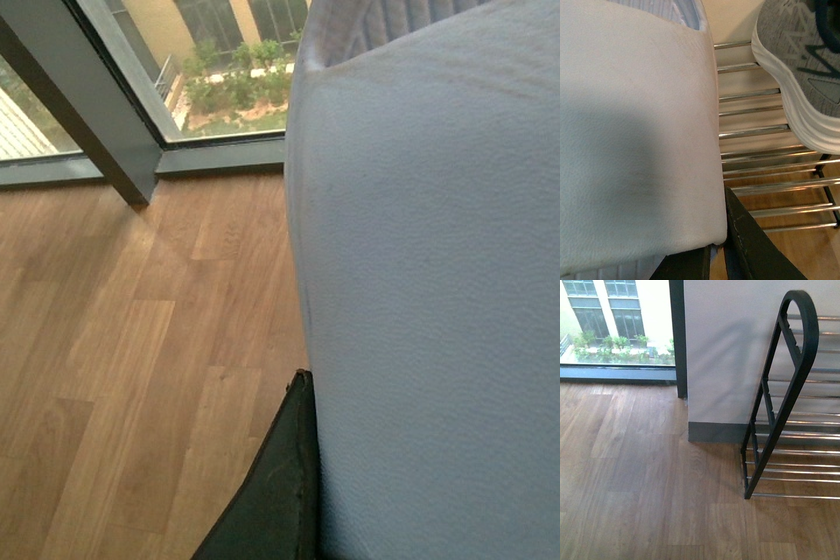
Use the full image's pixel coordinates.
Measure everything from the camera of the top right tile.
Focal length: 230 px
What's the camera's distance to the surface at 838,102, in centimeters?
Around 18 cm
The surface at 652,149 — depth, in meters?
Around 0.07 m
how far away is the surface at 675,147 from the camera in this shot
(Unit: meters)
Around 0.07 m
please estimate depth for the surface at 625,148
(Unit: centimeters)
Around 6 cm
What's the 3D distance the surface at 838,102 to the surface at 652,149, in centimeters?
Around 17 cm
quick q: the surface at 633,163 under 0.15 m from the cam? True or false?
True
